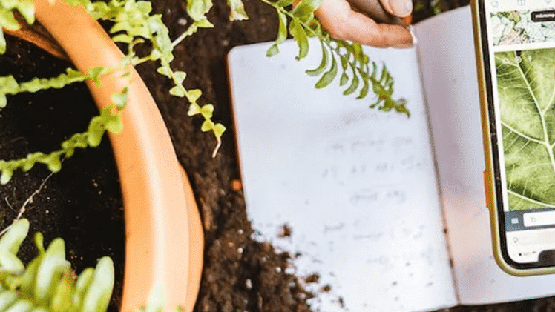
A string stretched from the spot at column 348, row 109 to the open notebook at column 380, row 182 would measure 2 inches.
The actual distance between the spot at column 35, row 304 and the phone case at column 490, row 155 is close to 10 inches.
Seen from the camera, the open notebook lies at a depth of 26 inches.
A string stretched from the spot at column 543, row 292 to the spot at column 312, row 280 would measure 5 inches.
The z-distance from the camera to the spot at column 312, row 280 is 26 inches.
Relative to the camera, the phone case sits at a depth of 23 inches.
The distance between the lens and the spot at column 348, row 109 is 26 inches.
